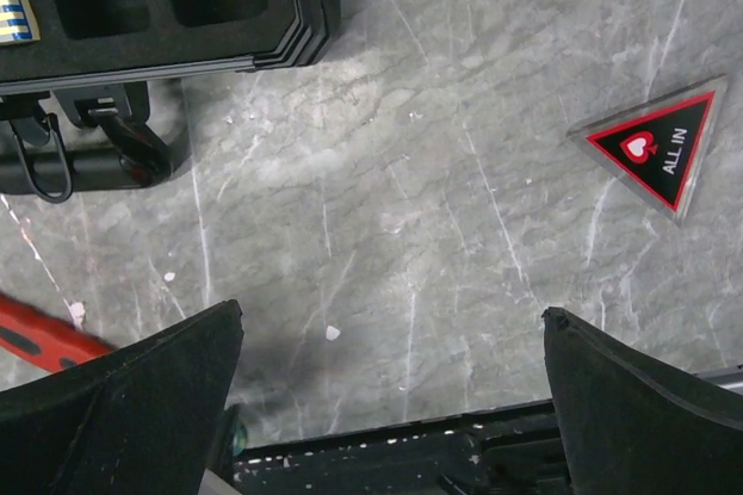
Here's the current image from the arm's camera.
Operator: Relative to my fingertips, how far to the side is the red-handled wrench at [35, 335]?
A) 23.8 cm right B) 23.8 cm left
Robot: B)
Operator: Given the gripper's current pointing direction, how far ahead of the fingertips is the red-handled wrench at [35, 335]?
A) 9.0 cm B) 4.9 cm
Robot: A)
